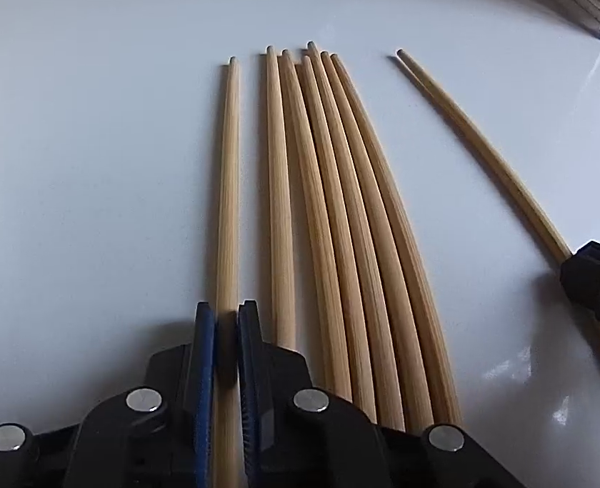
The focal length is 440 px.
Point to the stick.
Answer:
(227, 184)

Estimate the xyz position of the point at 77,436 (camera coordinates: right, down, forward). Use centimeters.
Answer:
(-3.6, 3.4, 6.3)

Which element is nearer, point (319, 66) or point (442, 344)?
point (442, 344)

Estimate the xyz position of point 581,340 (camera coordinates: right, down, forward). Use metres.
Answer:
(0.109, 0.038, 0.140)

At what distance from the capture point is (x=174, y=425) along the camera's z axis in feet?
0.242

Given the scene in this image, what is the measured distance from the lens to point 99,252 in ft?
0.453

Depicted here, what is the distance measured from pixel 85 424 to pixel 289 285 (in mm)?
80

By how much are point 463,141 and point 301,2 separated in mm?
131

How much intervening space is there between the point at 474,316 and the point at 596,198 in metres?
0.103

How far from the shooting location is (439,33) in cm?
23.1

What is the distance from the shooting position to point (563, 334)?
0.140 metres

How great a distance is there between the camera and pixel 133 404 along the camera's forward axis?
74 millimetres

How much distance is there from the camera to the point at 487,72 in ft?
0.709

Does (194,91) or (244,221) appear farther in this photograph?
(194,91)

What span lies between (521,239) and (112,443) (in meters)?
0.157

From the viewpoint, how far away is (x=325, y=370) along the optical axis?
0.125 meters

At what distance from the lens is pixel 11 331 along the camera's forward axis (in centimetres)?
11.9
